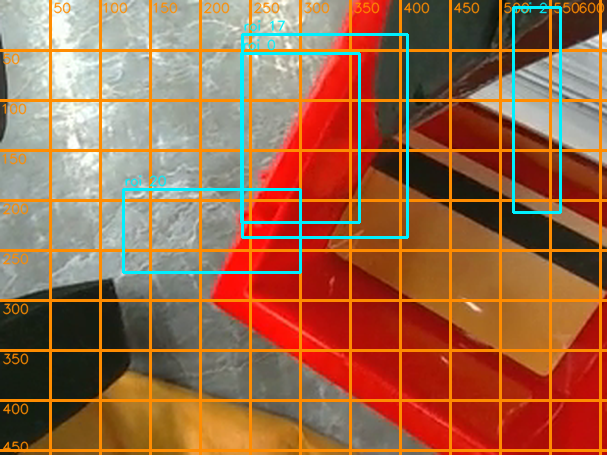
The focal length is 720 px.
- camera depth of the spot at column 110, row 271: 31.7 centimetres
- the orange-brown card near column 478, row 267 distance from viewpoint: 26.6 centimetres
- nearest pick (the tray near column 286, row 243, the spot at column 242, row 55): the tray near column 286, row 243
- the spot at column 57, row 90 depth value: 31.5 centimetres
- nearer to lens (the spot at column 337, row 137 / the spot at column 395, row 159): the spot at column 337, row 137
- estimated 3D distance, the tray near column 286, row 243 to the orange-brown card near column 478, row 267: 7.8 centimetres
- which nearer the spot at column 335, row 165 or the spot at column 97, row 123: the spot at column 335, row 165
